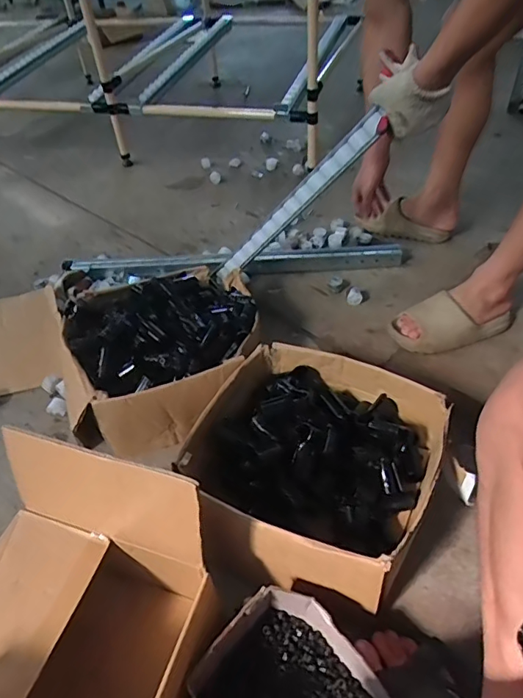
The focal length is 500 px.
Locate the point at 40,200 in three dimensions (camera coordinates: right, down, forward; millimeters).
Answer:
(-673, -451, 1524)

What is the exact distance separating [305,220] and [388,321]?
1.401 feet

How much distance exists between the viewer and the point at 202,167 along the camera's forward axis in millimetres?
1601

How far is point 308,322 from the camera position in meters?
1.090

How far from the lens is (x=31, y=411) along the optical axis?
38.51 inches

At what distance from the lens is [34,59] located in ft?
7.187

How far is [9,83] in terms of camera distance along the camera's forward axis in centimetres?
223.9

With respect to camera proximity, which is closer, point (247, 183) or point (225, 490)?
point (225, 490)

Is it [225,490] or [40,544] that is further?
[225,490]

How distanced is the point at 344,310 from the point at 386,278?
0.597ft

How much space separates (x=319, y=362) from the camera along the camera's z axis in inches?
33.29

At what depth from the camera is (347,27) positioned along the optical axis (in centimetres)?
178.5

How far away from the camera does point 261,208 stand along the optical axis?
4.613ft

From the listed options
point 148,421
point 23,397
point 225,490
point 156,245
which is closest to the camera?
point 225,490

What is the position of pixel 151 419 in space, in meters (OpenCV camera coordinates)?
(-0.184, 0.117, 0.836)

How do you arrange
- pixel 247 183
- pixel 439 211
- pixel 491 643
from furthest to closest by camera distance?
1. pixel 247 183
2. pixel 439 211
3. pixel 491 643

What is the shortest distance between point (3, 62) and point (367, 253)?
197.2 cm

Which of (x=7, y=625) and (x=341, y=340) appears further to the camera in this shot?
(x=341, y=340)

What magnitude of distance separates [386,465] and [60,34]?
2293 mm

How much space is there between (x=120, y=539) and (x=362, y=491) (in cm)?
34.5

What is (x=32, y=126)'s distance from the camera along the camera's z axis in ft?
6.290

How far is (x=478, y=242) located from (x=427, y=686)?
3.483ft

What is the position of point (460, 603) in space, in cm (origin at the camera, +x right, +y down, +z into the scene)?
(26.7, 34.1, 66.9)
